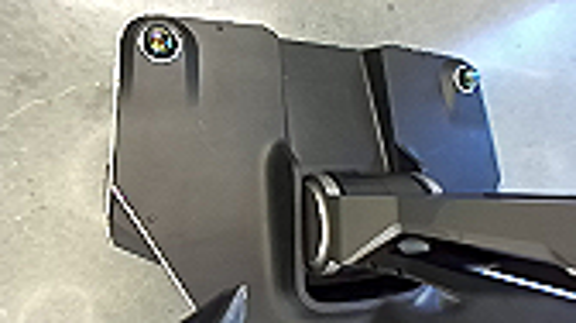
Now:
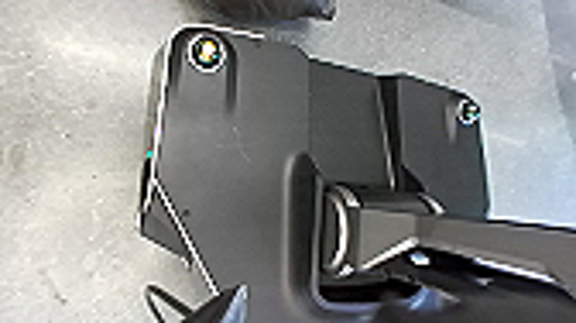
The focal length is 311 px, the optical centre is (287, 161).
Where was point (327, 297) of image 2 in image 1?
[317, 297]
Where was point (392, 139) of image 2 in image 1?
[382, 117]
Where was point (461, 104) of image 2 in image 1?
[457, 71]
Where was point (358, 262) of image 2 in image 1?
[342, 256]
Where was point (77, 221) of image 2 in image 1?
[62, 236]
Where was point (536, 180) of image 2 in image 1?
[553, 147]
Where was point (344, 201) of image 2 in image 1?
[323, 190]
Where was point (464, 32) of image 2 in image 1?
out of view
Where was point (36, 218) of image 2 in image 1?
[19, 236]
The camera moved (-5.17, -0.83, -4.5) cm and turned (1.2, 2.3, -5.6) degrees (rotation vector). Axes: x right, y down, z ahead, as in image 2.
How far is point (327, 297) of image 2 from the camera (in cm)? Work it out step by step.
In image 1: (317, 297)
Lens distortion: small
Without the rotation = (317, 297) rotated by (-1.2, -2.3, 5.6) degrees = (291, 306)
Disparity in x = 291 - 327 = -36 px
Pixels from centre = 291 - 287 = 4 px
Depth = (focal length * move right - pixels from centre * move ahead) / disparity = (311 * (-5.17) - 4 * (-4.5)) / (-36) = (-1607.87 - (-18)) / (-36) = -1589.87 / (-36) = 44.2 cm
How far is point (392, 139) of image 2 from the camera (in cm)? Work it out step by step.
In image 1: (382, 117)
Lens distortion: small
Without the rotation = (382, 117) rotated by (-1.2, -2.3, 5.6) degrees = (372, 133)
Disparity in x = 372 - 392 = -20 px
Pixels from centre = 372 - 287 = 85 px
Depth = (focal length * move right - pixels from centre * move ahead) / disparity = (311 * (-5.17) - 85 * (-4.5)) / (-20) = (-1607.87 - (-382.5)) / (-20) = -1225.37 / (-20) = 61.3 cm
